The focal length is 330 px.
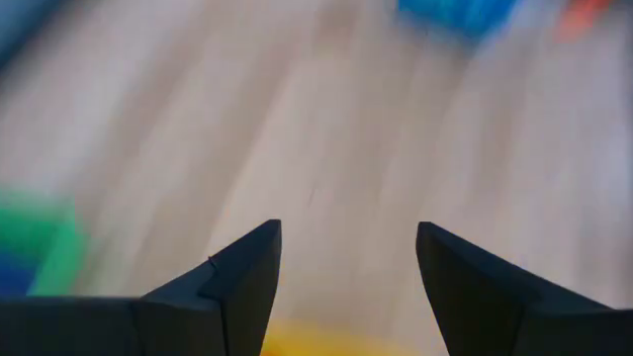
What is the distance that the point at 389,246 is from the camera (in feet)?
1.04

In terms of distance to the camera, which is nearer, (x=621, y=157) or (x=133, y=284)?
(x=133, y=284)

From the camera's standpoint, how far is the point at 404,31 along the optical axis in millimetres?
407

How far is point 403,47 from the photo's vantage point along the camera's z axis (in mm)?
398

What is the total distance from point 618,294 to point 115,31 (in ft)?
1.97

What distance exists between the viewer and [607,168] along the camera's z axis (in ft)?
1.29

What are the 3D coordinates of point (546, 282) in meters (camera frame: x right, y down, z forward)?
(0.047, 0.022, 0.066)

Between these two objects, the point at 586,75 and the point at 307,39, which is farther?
the point at 586,75

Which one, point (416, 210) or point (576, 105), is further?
point (576, 105)

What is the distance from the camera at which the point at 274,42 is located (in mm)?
369

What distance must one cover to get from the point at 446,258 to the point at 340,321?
230 millimetres

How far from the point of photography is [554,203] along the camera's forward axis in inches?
14.34

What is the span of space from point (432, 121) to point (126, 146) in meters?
0.32

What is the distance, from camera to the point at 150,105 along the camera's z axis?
0.32 metres

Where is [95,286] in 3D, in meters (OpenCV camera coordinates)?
(-0.179, 0.088, 0.264)

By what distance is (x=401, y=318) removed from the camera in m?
0.30

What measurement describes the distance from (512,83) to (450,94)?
0.09 meters

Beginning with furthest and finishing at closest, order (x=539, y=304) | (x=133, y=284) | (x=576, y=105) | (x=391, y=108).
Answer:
(x=576, y=105) > (x=391, y=108) > (x=133, y=284) > (x=539, y=304)

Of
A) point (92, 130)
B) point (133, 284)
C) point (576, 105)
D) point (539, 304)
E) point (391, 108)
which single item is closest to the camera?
point (539, 304)

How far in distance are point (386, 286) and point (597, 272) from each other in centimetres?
24.2

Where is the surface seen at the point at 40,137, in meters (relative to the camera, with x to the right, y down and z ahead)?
(-0.247, -0.037, 0.293)

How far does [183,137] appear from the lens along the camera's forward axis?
316 millimetres

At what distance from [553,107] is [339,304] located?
36.6cm
